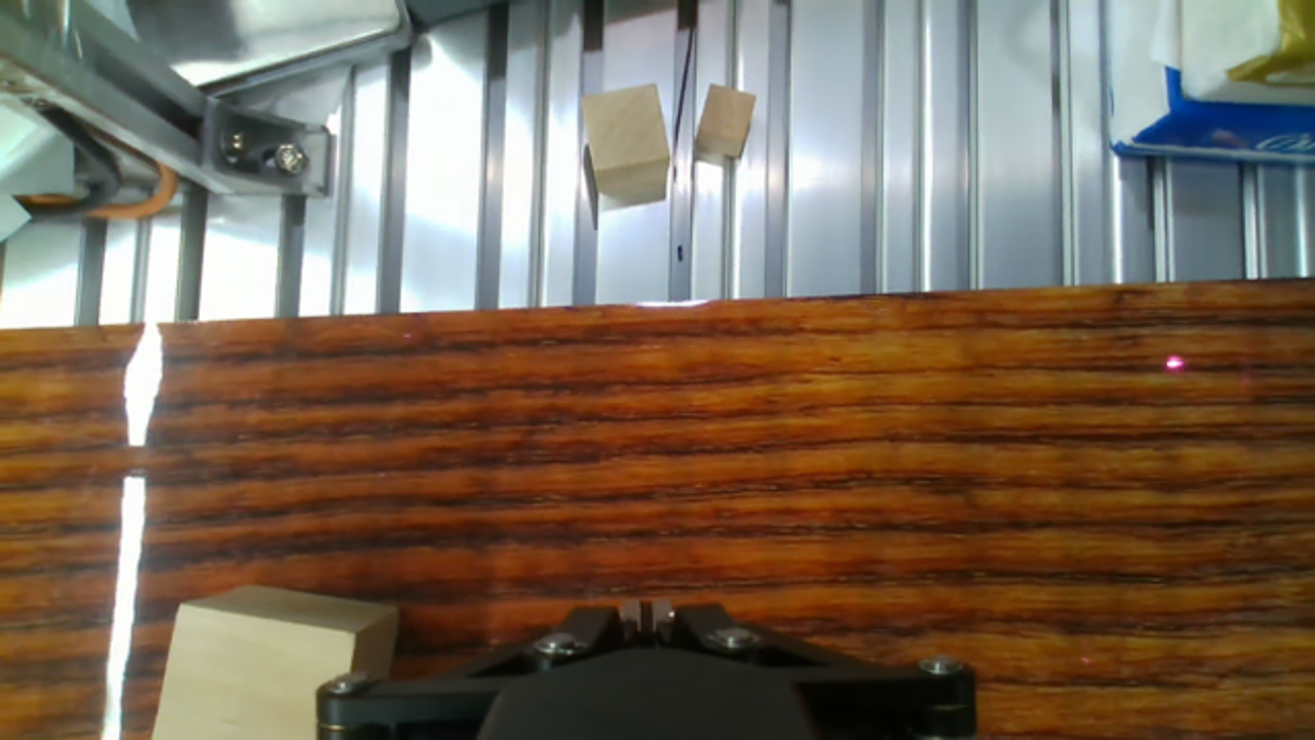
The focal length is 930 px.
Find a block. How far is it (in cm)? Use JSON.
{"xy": [728, 105], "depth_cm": 37.3}
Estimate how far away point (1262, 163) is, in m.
0.396
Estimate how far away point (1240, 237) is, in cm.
39.4
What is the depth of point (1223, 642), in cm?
37.6
